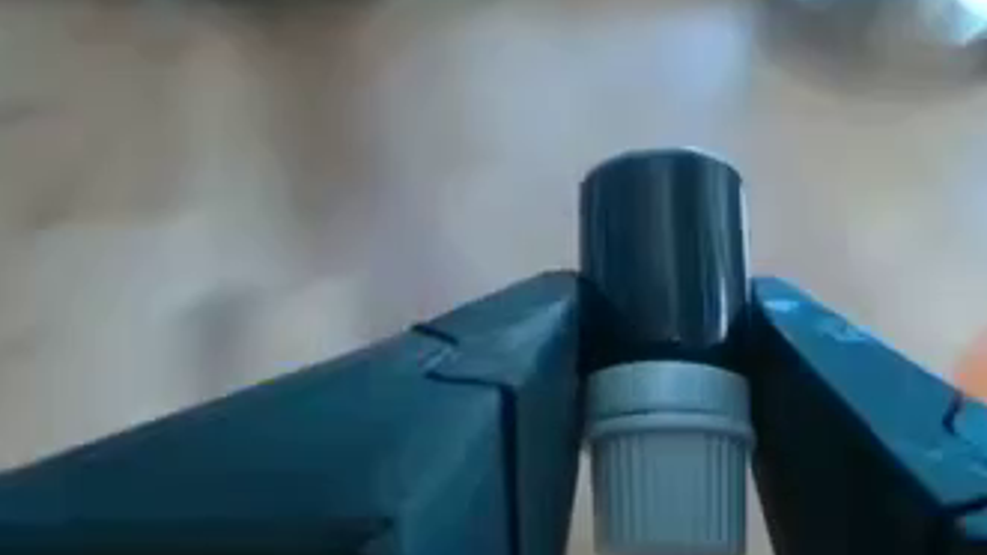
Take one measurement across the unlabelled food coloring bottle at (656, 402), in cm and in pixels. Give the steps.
True span ≈ 1.6 cm
Edge pixels: (589, 404), (750, 401)
Span in pixels = √((750 − 589)² + (404 − 401)²) = 161 px
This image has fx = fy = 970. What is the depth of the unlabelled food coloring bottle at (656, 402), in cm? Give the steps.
Distance from the camera = focal length × true span / span in pixels = 970 × 1.6 / 161 = 9.6 cm
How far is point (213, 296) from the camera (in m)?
0.278
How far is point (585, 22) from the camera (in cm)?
45.9
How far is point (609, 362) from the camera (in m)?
0.096
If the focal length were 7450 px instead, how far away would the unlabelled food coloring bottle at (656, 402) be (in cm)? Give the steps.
Distance from the camera = focal length × true span / span in pixels = 7450 × 1.6 / 161 = 74.0 cm
